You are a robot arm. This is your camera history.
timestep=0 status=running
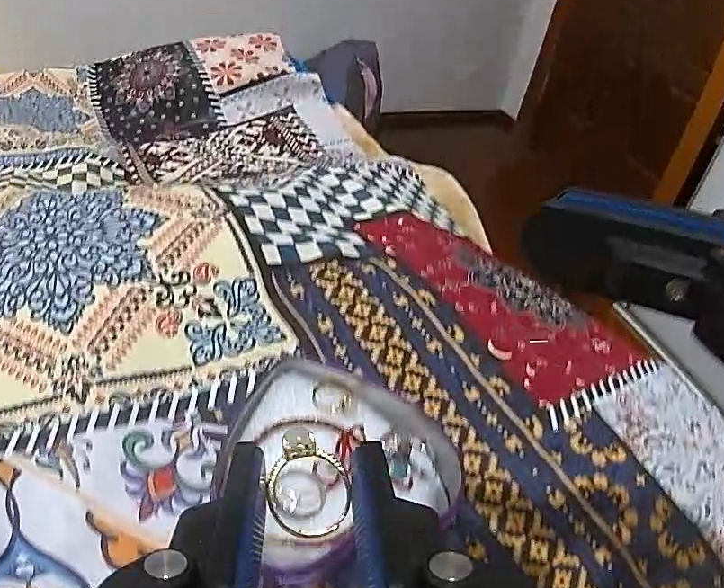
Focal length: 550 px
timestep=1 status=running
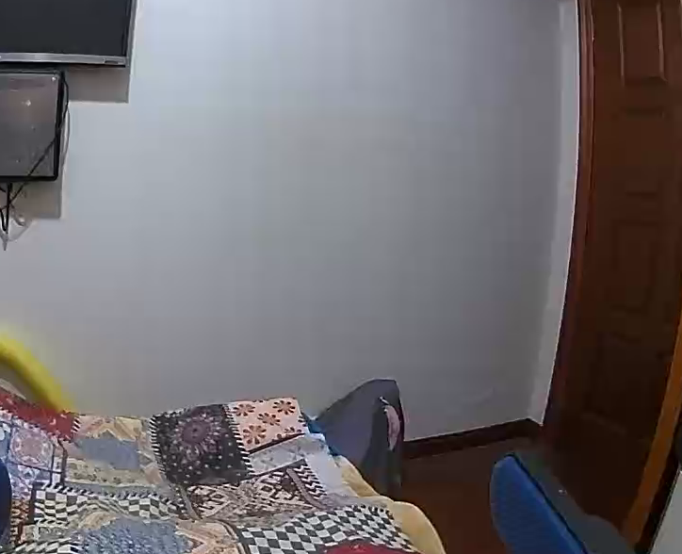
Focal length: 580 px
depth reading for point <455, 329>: 212.6 cm.
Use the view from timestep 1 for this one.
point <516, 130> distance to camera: 212.6 cm.
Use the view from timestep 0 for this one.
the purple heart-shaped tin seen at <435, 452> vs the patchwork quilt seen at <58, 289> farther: The patchwork quilt.
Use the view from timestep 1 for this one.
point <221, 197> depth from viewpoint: 163.0 cm.
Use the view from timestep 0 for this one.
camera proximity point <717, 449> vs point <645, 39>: Point <717, 449>.
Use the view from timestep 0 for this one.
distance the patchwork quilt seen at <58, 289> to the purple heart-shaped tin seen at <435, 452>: 21.2 cm.
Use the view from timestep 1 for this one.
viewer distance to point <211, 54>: 154.9 cm.
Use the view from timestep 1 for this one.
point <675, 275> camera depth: 177.3 cm.
